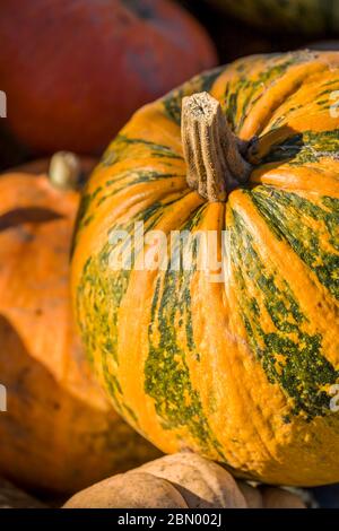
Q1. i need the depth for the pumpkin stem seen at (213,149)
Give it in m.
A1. 0.864 m

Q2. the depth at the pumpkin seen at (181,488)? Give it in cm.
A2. 89.5 cm

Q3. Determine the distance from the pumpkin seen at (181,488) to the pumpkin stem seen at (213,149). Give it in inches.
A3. 9.4 in

